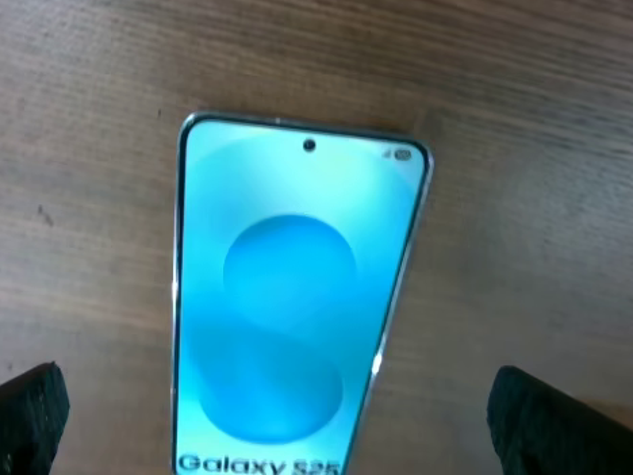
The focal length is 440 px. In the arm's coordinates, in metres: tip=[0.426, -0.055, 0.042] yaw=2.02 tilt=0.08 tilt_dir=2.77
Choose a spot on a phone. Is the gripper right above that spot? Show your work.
Phone: at (300, 199)
Where the gripper would land: (274, 281)
Offset right in the picture ≈ 0.009 m
Offset up in the picture ≈ 0.027 m
Picture right, in the arm's axes = (cos(yaw), sin(yaw)) = (cos(2.02), sin(2.02)) = (-0.434, 0.901)
Picture up, in the arm's axes = (-sin(yaw), cos(yaw)) = (-0.901, -0.434)
Move = offset right × picture right + offset up × picture up = 0.009 × (-0.434, 0.901) + 0.027 × (-0.901, -0.434) = (-0.028, -0.004) m
New position = tip + move = (0.426, -0.055) + (-0.028, -0.004) = (0.398, -0.059) m
Distance to move = √((-0.028)² + (-0.004)²) = 0.028 m
Lined up (within 0.02 m)? 0.028 ≥ 0.02, so no
